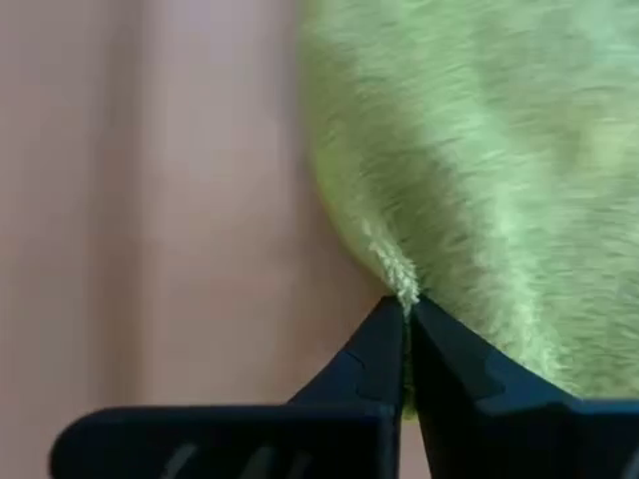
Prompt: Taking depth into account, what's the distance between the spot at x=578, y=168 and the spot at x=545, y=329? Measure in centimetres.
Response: Straight line: 4.3 centimetres.

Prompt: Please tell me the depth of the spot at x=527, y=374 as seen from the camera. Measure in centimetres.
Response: Looks like 6.4 centimetres.

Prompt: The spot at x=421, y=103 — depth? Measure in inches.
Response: 4.2 inches from the camera.

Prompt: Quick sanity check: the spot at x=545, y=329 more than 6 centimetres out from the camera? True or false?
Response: True

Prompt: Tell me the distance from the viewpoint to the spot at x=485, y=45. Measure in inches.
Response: 4.3 inches.

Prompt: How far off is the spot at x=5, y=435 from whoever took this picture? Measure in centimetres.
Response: Its depth is about 11.9 centimetres.

